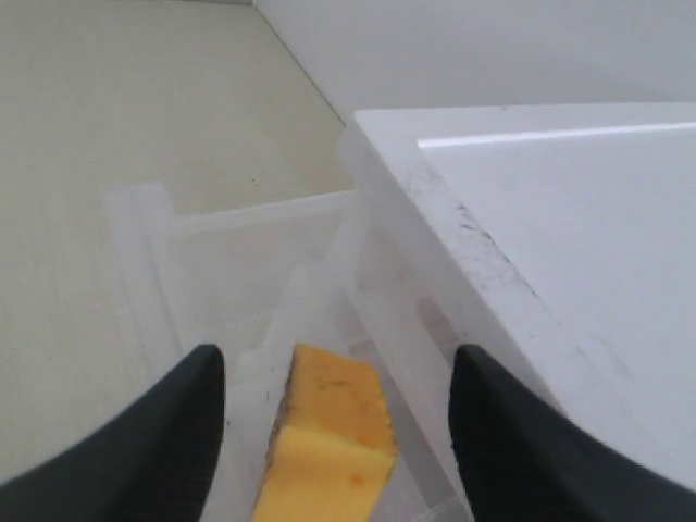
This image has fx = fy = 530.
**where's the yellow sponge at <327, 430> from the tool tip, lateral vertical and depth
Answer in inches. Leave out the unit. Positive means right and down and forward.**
(-0.1, 0.2, -0.3)

